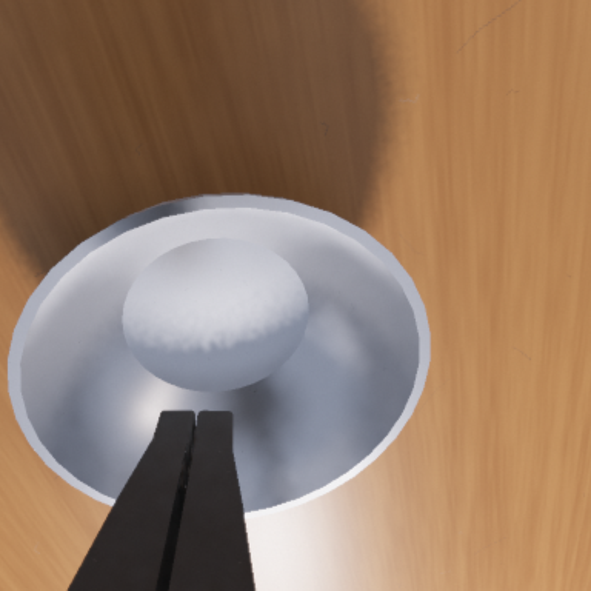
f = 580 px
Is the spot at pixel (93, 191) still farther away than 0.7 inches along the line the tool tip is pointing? Yes
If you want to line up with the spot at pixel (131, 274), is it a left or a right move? Left
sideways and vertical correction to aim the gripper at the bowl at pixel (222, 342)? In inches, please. 0.2 inches to the right; 0.4 inches up
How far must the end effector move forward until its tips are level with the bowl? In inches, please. About 1.9 inches
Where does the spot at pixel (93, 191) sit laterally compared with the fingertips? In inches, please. 1.2 inches to the left
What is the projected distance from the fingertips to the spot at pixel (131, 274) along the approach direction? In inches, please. About 1.4 inches
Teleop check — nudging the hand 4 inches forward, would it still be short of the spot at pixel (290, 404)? No
